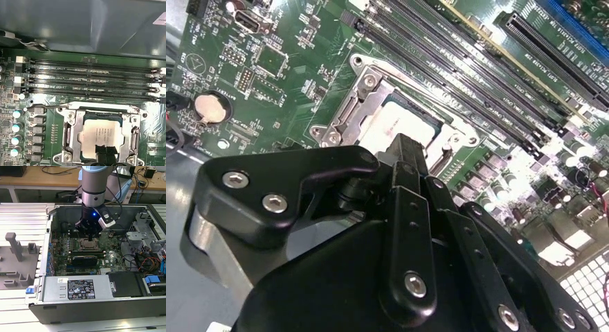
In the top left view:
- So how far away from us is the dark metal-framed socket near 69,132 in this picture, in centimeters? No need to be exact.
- approximately 19 cm
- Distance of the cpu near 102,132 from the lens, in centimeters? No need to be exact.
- approximately 19 cm
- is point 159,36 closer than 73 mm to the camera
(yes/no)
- no
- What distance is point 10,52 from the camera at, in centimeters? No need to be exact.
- approximately 20 cm
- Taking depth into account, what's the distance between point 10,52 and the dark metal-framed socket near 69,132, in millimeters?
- approximately 111 mm
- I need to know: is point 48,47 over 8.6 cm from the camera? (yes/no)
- yes
